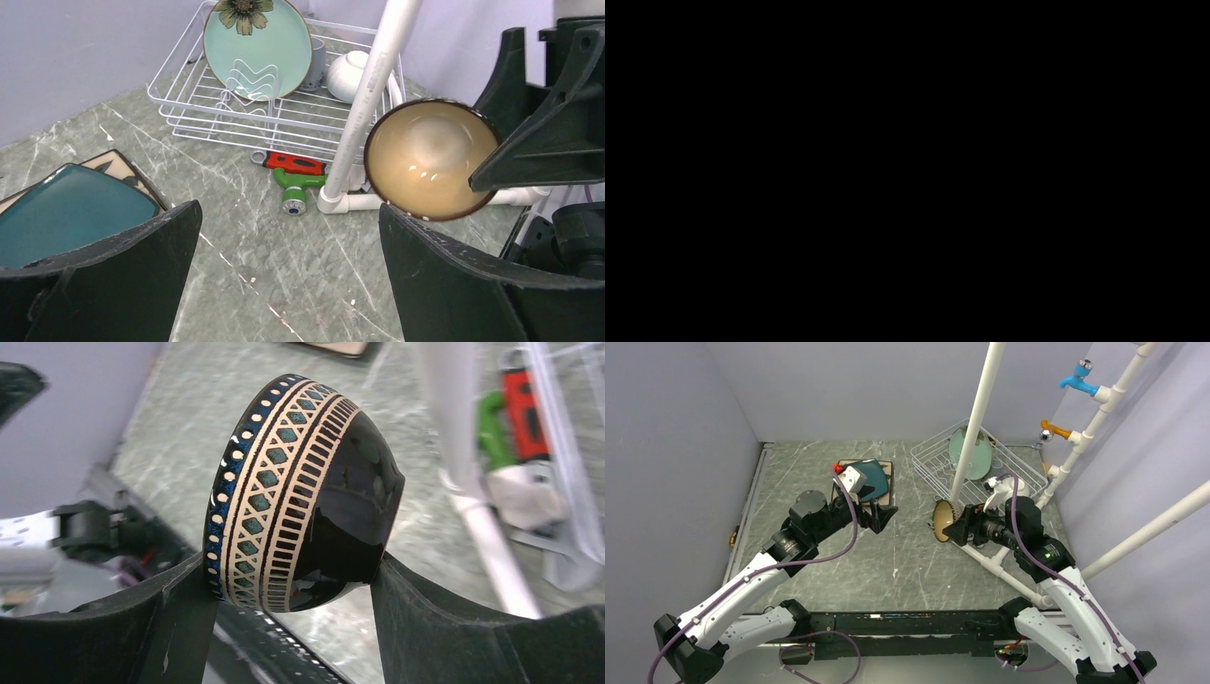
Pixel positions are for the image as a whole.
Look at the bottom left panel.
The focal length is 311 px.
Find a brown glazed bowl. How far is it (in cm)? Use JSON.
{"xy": [299, 492], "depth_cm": 10.3}
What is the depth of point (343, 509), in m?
0.108
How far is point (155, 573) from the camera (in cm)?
54.7
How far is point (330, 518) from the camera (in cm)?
10.7
